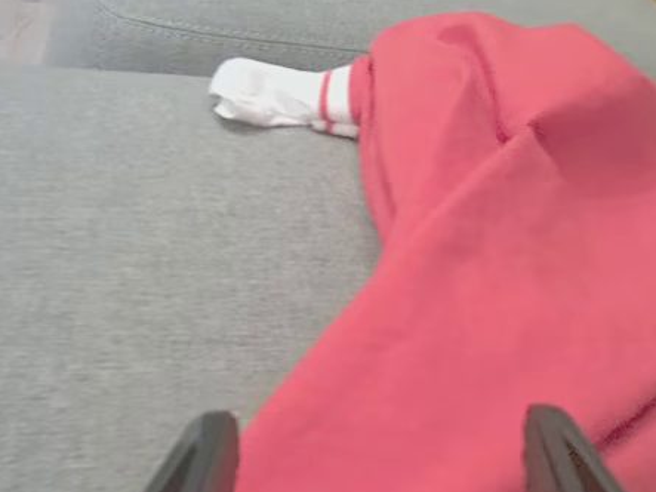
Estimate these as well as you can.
Of the spot at pixel (88, 254) and the spot at pixel (277, 49), the one sitting further away is the spot at pixel (277, 49).
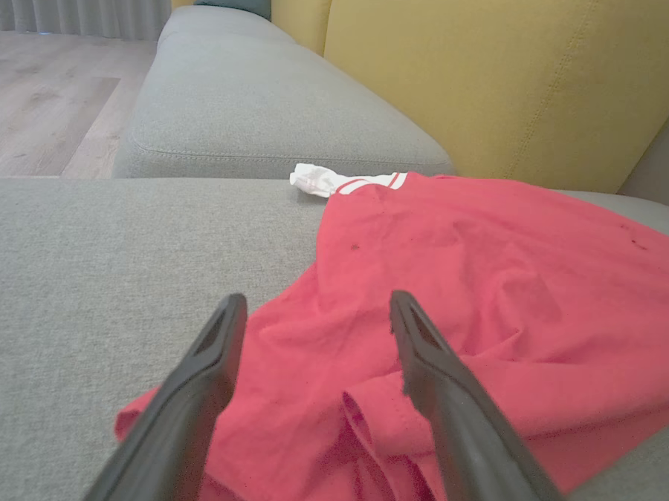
Of the spot at pixel (52, 269) and the spot at pixel (234, 327), the one sitting further away is the spot at pixel (52, 269).
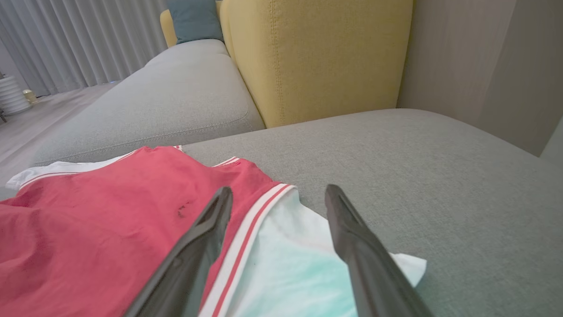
Of the spot at pixel (388, 25) and the spot at pixel (68, 78), the one sitting further away is the spot at pixel (68, 78).
